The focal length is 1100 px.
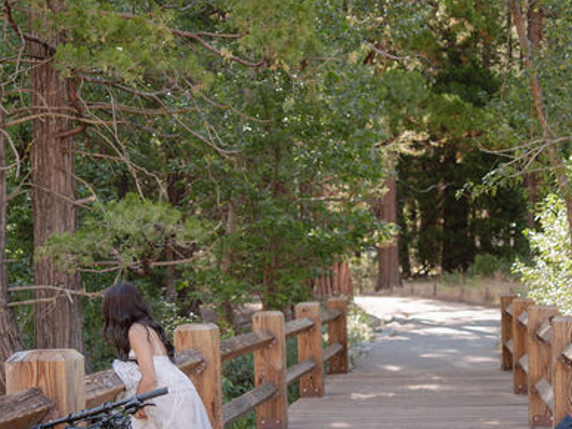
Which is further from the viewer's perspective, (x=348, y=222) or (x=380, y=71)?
(x=380, y=71)

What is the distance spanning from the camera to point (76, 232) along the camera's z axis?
10.5 m

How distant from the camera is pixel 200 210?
15186 millimetres

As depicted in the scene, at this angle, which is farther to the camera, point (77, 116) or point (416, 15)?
point (416, 15)

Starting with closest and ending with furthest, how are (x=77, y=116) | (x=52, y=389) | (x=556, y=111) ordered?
(x=52, y=389) → (x=77, y=116) → (x=556, y=111)

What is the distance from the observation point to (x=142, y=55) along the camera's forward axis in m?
9.14

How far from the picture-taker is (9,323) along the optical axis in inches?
422

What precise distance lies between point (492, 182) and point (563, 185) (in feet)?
12.4

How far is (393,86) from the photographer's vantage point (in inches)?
768

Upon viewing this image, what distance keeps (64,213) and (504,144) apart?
9211 millimetres

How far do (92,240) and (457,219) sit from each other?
30596 mm

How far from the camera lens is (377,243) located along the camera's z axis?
16.4 m

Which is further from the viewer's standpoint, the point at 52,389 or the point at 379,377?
the point at 379,377

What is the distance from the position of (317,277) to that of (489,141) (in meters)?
5.69

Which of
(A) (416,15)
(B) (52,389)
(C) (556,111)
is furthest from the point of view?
(A) (416,15)

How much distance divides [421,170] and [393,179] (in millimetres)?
9004

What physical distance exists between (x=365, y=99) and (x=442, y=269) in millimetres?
25845

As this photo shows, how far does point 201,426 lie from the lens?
5.82 metres

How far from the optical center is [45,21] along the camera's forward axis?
9.32 metres

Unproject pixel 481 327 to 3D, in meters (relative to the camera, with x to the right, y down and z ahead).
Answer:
(4.35, 2.52, 24.19)

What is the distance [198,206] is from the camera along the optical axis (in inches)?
587

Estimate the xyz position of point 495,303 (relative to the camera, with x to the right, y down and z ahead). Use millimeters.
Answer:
(6160, 2625, 31858)

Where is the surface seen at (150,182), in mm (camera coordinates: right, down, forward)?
(-1839, -425, 15037)
